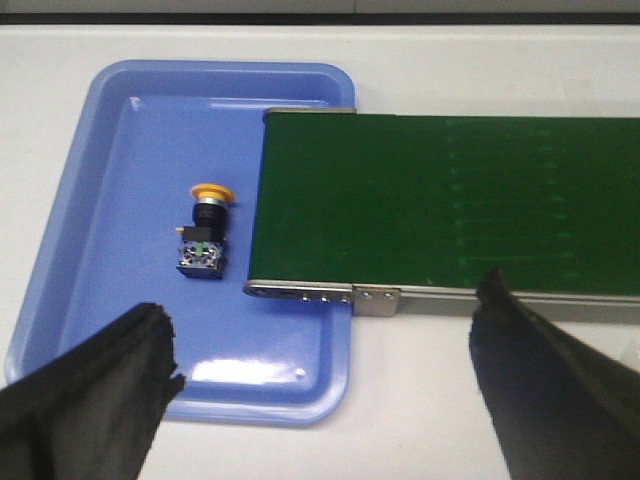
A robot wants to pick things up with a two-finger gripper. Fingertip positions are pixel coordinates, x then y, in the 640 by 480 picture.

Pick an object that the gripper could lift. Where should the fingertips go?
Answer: [[173, 234], [239, 238]]

